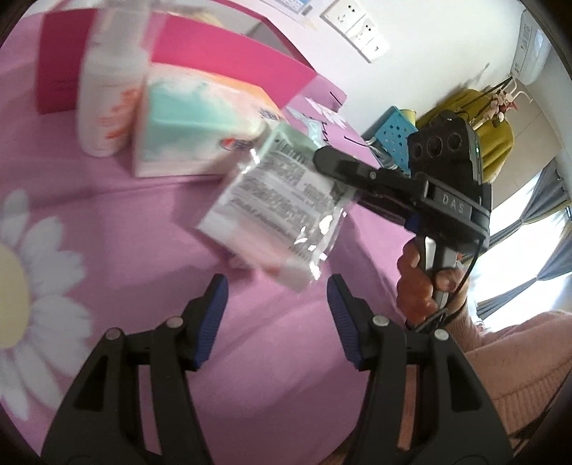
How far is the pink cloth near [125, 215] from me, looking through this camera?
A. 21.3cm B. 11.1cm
B

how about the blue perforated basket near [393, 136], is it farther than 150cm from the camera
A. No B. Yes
A

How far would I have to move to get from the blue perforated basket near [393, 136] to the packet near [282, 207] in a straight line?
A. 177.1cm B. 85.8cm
B

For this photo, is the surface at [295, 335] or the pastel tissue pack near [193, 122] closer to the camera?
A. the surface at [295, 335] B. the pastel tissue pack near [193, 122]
B

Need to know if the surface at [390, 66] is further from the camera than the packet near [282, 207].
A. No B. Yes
B

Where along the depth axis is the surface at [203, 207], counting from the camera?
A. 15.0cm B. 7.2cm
A

